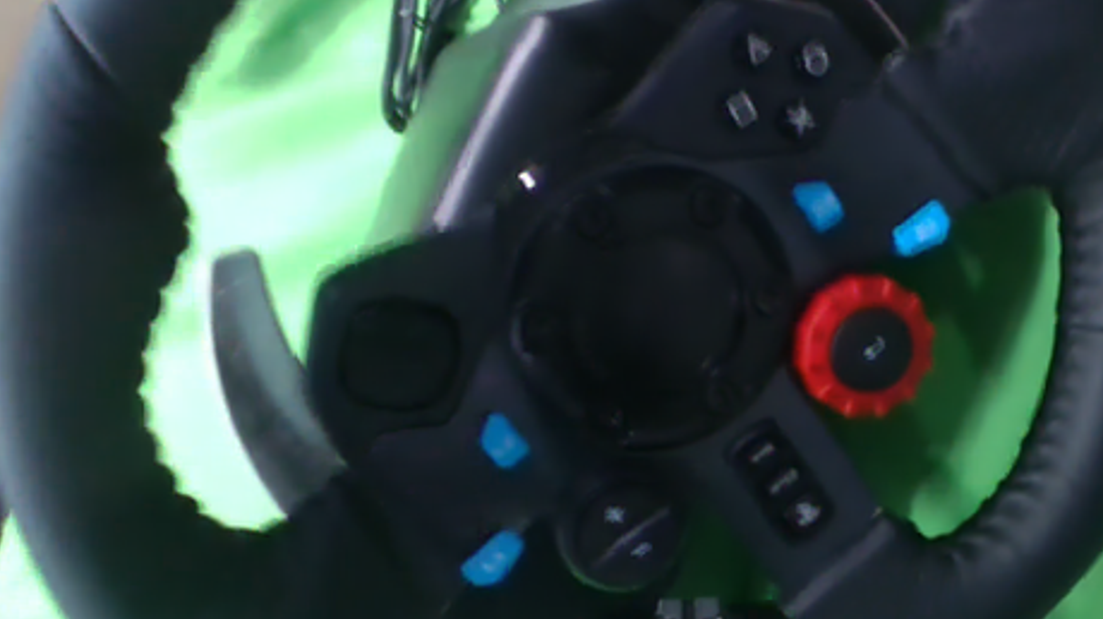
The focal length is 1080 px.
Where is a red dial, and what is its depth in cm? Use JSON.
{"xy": [862, 329], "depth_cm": 27.2}
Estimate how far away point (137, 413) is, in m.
0.22
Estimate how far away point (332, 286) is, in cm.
23.7
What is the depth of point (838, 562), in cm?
28.2
